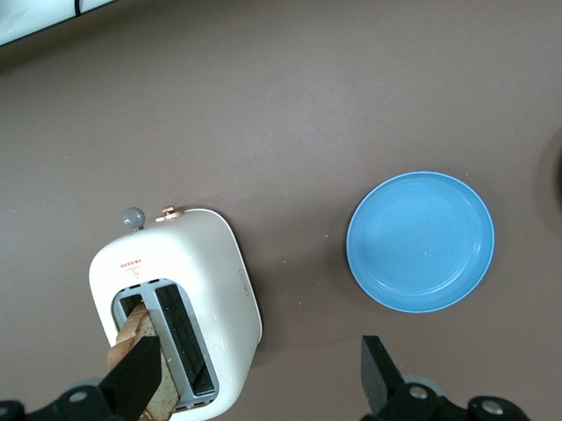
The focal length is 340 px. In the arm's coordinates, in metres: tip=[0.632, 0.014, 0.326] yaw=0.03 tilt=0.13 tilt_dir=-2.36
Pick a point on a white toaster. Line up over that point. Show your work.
White toaster: at (198, 273)
Where the gripper would land: (297, 216)
Error right in the picture ≈ -0.096 m
Error up in the picture ≈ -0.029 m
Picture right, in the arm's axes = (cos(yaw), sin(yaw)) = (cos(0.03), sin(0.03)) = (1.000, 0.030)
Picture up, in the arm's axes = (-sin(yaw), cos(yaw)) = (-0.030, 1.000)
Move = error right × picture right + error up × picture up = -0.096 × (1.000, 0.030) + (-0.029) × (-0.030, 1.000) = (-0.095, -0.032) m
New position = tip + move = (0.632, 0.014) + (-0.095, -0.032) = (0.537, -0.018) m
Distance to move = √((-0.095)² + (-0.032)²) = 0.100 m
Lined up before moving (within 0.02 m)? 0.100 ≥ 0.02, so no
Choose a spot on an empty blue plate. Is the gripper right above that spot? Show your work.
Empty blue plate: at (421, 241)
Where the gripper would land: (297, 216)
Error right in the picture ≈ 0.174 m
Error up in the picture ≈ -0.036 m
Picture right, in the arm's axes = (cos(yaw), sin(yaw)) = (cos(0.03), sin(0.03)) = (1.000, 0.030)
Picture up, in the arm's axes = (-sin(yaw), cos(yaw)) = (-0.030, 1.000)
Move = error right × picture right + error up × picture up = 0.174 × (1.000, 0.030) + (-0.036) × (-0.030, 1.000) = (0.175, -0.031) m
New position = tip + move = (0.632, 0.014) + (0.175, -0.031) = (0.807, -0.017) m
Distance to move = √(0.175² + (-0.031)²) = 0.178 m
Lined up (within 0.02 m)? 0.178 ≥ 0.02, so no
